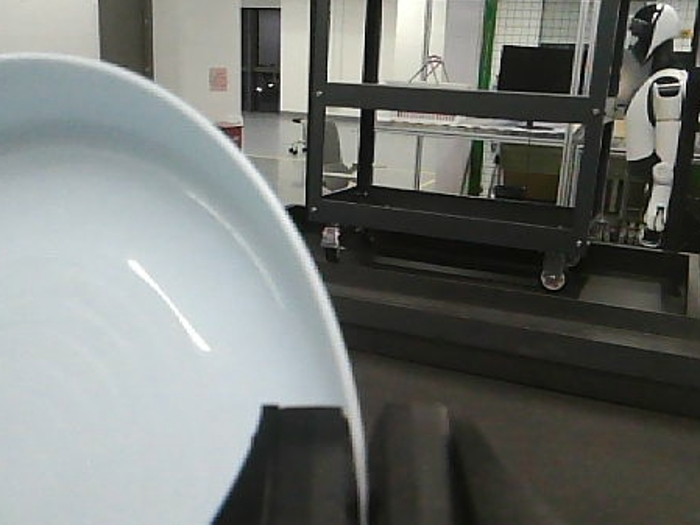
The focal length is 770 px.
Measured from the camera, pixel (516,251) is 72.8 inches away.
Along the camera's viewing axis, the black cart at (459,103) is 71.5 inches out.
In this image, the depth of the plate at (63,366) is roughly 6.6 inches.
distance from the plate at (63,366) to pixel (197,355) is roughly 1.2 inches
For pixel (466,97) versus pixel (197,355), closer to the camera is pixel (197,355).
